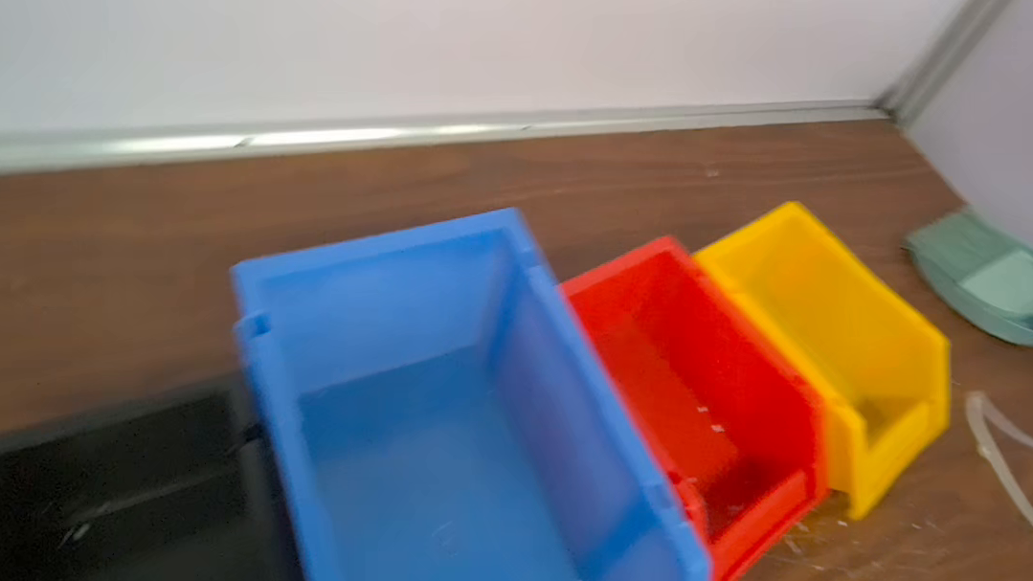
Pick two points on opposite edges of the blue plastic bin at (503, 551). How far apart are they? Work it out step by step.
Actual span ≈ 15.1 cm
Edges: (298, 541), (651, 459)
Span in the image = √((651 - 298)² + (541 - 459)²) = 362 px
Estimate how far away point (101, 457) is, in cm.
30.9
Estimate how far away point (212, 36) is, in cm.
48.1
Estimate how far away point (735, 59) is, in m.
0.686
